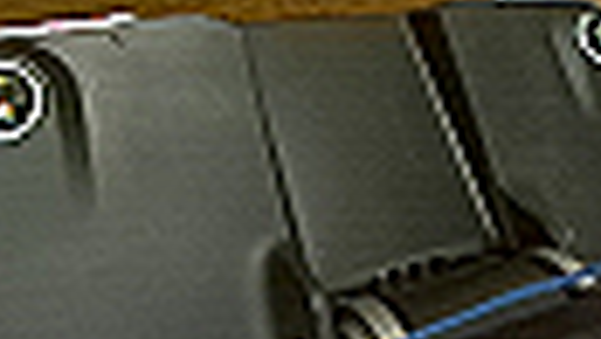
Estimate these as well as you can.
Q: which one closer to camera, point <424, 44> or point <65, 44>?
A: point <65, 44>
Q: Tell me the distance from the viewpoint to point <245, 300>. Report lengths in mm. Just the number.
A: 449
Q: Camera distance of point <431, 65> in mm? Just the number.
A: 580
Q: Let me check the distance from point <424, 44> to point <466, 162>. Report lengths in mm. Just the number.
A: 122
